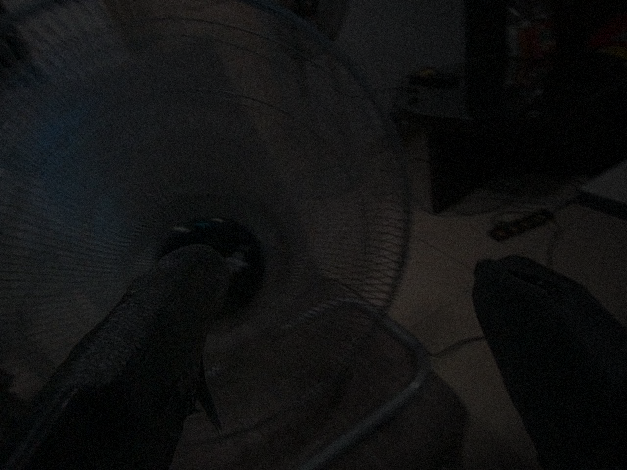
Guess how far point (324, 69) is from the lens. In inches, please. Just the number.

12.2

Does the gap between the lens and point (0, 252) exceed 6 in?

yes

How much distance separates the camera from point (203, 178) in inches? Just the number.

12.2

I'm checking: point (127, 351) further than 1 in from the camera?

yes

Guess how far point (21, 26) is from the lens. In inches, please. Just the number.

10.2

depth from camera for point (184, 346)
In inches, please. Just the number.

2.9

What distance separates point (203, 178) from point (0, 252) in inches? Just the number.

5.7

